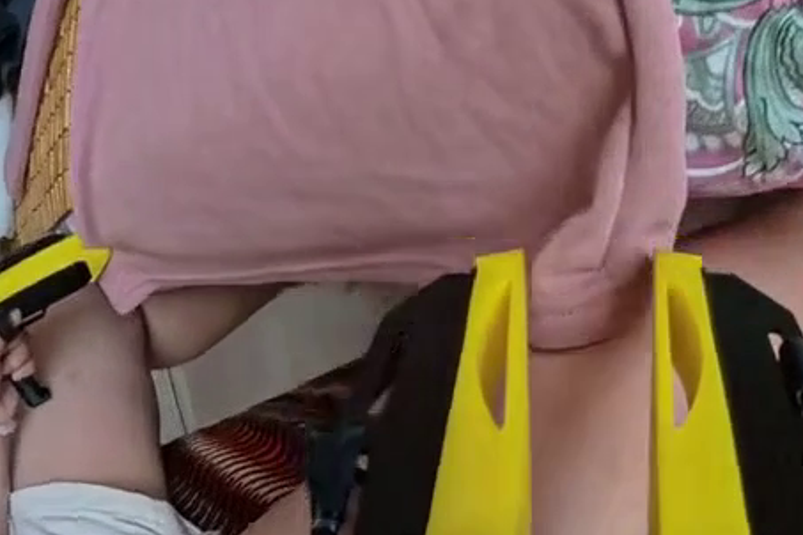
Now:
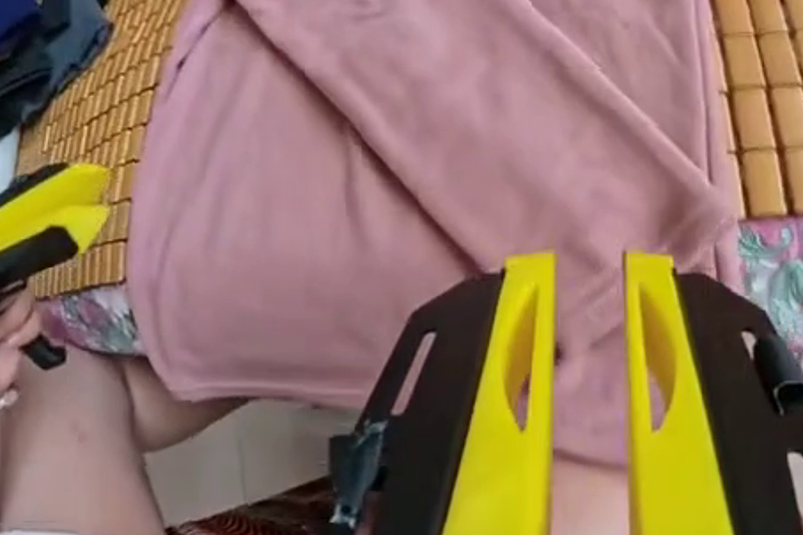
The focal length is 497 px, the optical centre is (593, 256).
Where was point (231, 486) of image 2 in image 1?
[290, 383]
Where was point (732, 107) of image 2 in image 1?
out of view
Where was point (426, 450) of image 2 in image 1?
on the gripper
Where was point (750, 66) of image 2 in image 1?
out of view
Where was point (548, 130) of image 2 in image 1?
out of view
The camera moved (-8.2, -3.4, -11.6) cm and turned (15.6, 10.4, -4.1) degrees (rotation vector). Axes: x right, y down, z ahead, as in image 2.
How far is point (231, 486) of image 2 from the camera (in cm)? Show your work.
Match in image 1: (290, 383)
Lens distortion: too large to triangulate
Depth ≈ 87.9 cm
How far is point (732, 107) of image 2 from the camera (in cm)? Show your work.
Match in image 1: out of view, so can't triangulate
Depth ≈ 29.3 cm
